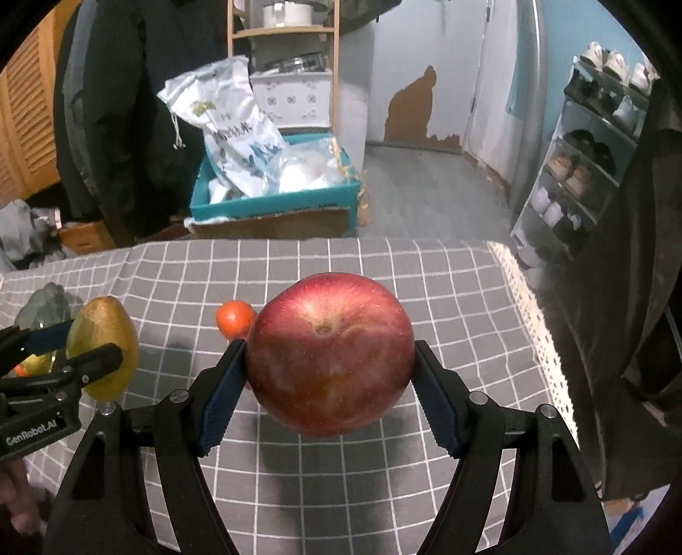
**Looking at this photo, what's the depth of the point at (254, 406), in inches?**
About 9.4 in.

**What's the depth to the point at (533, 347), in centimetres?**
About 26.0 cm.

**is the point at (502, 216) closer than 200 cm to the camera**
Yes.

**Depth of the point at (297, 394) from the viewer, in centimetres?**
About 8.2 cm.

